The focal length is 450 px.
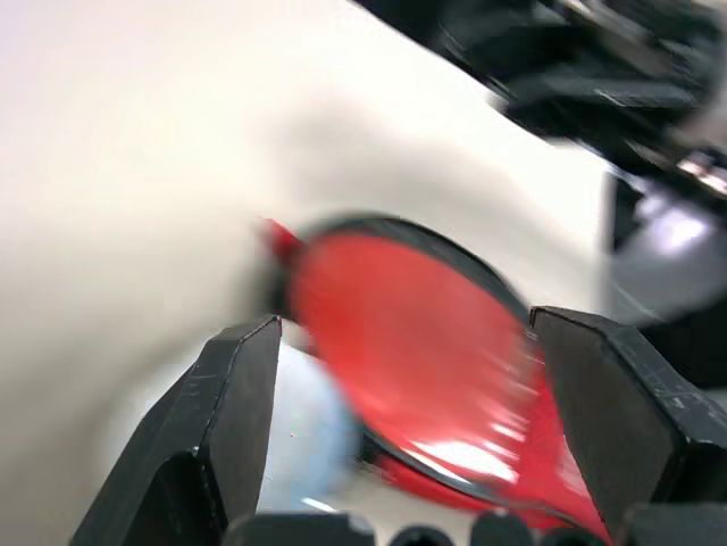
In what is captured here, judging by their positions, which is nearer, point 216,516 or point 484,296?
point 216,516

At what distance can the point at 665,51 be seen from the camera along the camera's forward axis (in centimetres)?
17.8

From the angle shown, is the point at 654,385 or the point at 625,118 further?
the point at 625,118

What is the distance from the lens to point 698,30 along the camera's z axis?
18.1 cm

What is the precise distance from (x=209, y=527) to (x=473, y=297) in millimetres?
243

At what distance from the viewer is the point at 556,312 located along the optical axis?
0.098 metres

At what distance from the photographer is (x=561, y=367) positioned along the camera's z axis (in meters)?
0.093

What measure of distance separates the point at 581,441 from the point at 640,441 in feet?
0.057

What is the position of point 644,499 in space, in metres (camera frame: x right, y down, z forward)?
(0.042, 0.033, 0.065)

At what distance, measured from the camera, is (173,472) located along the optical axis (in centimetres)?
5.8

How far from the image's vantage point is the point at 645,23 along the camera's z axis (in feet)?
0.598

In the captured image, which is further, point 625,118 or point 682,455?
point 625,118

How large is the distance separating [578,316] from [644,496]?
0.115ft

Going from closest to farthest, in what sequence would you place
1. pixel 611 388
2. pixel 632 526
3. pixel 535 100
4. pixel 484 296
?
pixel 632 526 → pixel 611 388 → pixel 535 100 → pixel 484 296

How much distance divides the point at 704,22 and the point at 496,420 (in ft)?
0.645

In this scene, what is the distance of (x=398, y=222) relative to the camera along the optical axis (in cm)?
30.4

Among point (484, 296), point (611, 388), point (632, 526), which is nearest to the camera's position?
point (632, 526)

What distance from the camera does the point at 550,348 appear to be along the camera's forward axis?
98 mm

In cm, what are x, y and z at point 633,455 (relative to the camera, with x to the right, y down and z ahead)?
(4.1, 2.8, 6.8)

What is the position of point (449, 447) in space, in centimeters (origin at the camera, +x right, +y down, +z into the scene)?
(3.9, 7.9, 20.4)

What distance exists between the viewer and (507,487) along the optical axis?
0.666 feet

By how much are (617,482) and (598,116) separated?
0.151 meters

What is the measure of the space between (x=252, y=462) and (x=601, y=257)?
44.3 cm
